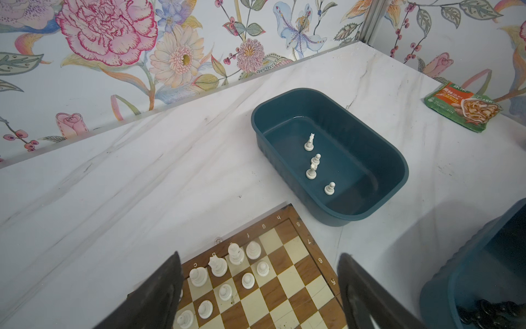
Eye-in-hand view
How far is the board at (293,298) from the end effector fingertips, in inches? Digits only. 6.7
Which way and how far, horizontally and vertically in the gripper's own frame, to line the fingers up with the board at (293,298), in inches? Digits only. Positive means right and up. [1.6, -6.0]
